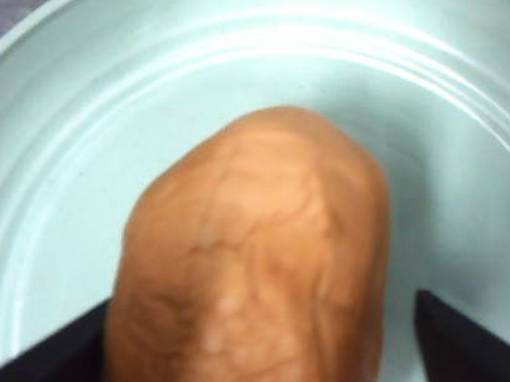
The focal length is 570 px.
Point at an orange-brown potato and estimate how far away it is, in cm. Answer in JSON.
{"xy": [243, 332], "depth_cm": 9.2}
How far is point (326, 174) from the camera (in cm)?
9.9
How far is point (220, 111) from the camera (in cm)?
15.6
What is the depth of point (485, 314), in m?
0.135
